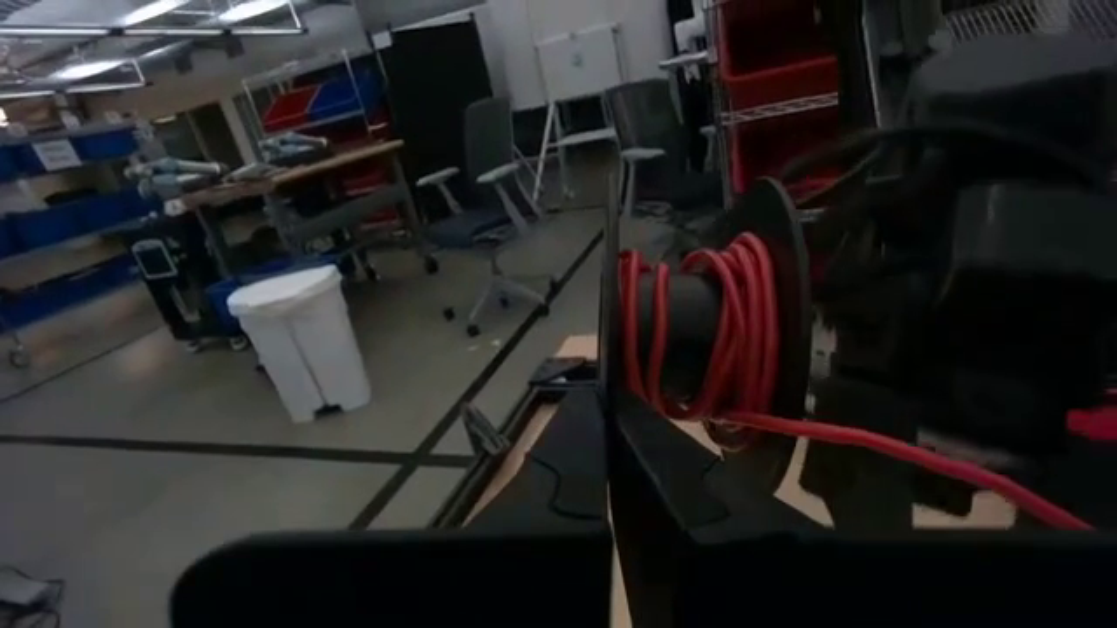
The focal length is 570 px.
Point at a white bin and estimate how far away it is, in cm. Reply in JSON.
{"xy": [315, 341], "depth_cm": 234.1}
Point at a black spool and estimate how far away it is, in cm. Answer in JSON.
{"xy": [700, 332], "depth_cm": 12.5}
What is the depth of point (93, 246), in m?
4.402
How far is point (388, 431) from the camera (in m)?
2.273
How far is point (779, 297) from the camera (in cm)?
12.2
